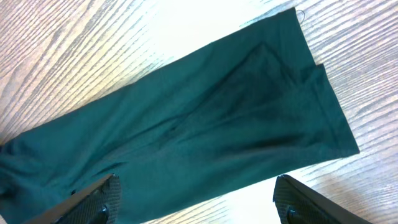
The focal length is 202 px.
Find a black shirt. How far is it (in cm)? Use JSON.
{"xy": [205, 124], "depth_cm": 27.8}
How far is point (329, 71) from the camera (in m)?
0.23
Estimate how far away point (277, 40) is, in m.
0.23
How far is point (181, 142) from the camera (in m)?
0.29
